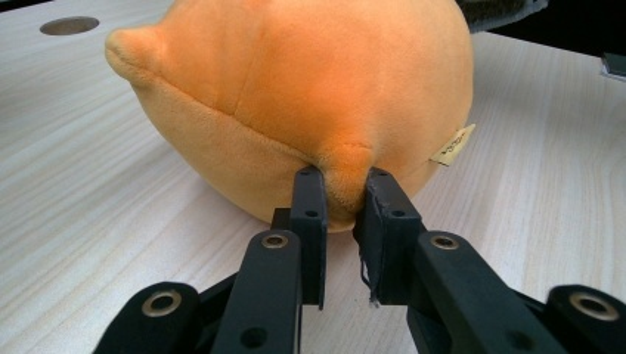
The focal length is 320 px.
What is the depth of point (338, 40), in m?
0.10
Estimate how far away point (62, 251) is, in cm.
13.6
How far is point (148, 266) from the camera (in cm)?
13.3
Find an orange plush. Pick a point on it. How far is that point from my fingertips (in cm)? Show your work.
Where the fingertips would meet: pixel (340, 198), depth ≈ 11.4 cm
Orange plush: pixel (284, 84), depth ≈ 10.1 cm
Ahead = object depth − fingertip depth = 10.1 − 11.4 = -1.3 cm
Right of the fingertips ≈ -1.9 cm
Down from the fingertips ≈ -3.6 cm
Distance = √(ahead² + right² + down²) = √((-1.3)² + (-1.9)² + (-3.6)²) = 4.3 cm
